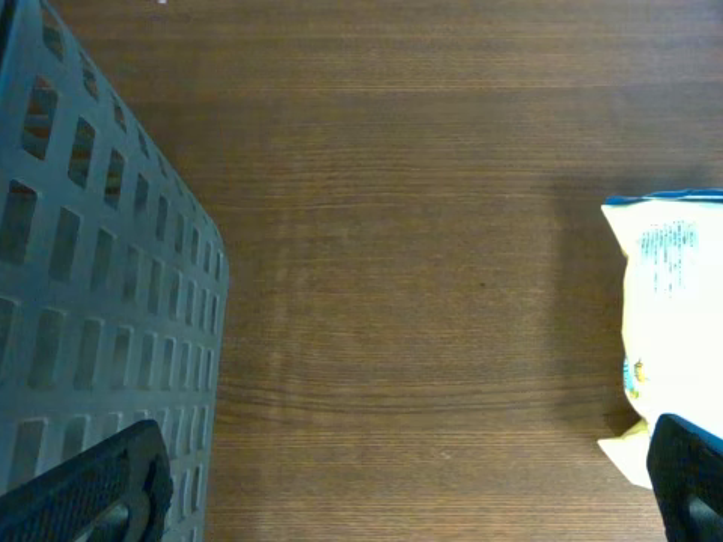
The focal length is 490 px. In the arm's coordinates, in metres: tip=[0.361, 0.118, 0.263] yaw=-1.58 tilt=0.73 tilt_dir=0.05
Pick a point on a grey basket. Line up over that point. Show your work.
Grey basket: pixel (80, 309)
Going straight down, the gripper lands at: (429, 418)
Offset right in the image ≈ -0.122 m
Offset up in the image ≈ 0.040 m
Image right, in the arm's axes = (cos(yaw), sin(yaw)) = (cos(-1.58), sin(-1.58)) = (-0.009, -1.000)
Image up, in the arm's axes = (-sin(yaw), cos(yaw)) = (1.000, -0.009)
Move = offset right × image right + offset up × image up = -0.122 × (-0.009, -1.000) + 0.040 × (1.000, -0.009) = (0.041, 0.122) m
Goal = tip + move = (0.361, 0.118) + (0.041, 0.122) = (0.402, 0.240) m
Length of the move = √(0.041² + 0.122²) = 0.129 m
Already lined up (within 0.02 m)? 0.129 ≥ 0.02, so no
